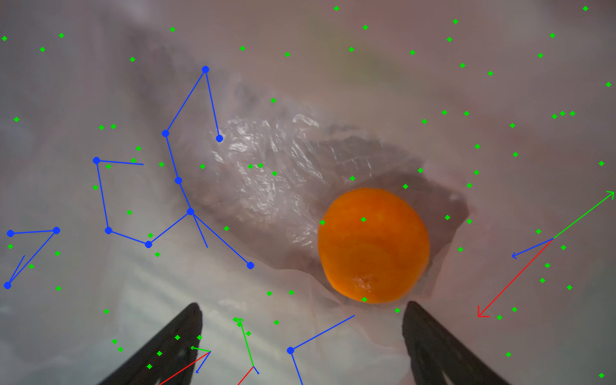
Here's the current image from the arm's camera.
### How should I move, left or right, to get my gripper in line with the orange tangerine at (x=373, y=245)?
Right

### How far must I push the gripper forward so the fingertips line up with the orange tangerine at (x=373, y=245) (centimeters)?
3.3 centimeters

